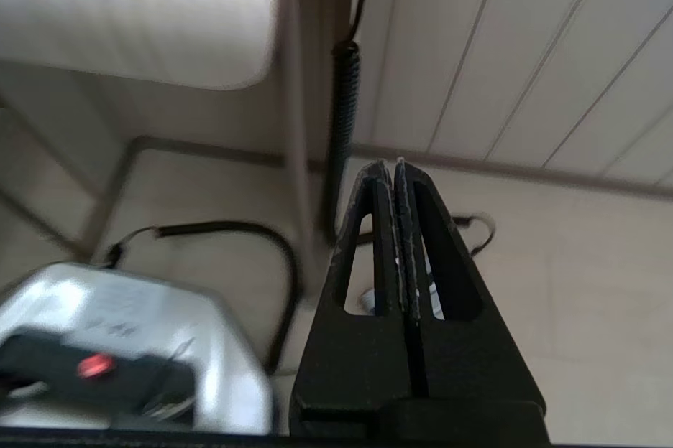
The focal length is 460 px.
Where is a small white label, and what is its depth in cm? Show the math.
Pixel: (117, 317)
Edges: (107, 352), (125, 277)
Size in the image = √((125 − 107)² + (352 − 277)²) = 77 px
Physical size ≈ 10.5 cm
Distance = focal length × physical size / size in the image = 460 × 10.5 / 77 = 62.7 cm
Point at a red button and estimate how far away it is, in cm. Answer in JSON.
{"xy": [98, 364], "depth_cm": 61.5}
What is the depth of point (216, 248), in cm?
92.0
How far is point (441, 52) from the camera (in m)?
0.69
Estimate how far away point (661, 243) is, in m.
0.93
